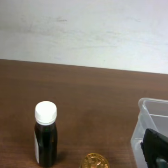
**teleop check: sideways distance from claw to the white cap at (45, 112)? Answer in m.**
Left: 0.032 meters

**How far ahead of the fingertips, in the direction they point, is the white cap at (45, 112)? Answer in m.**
Roughly 0.094 meters

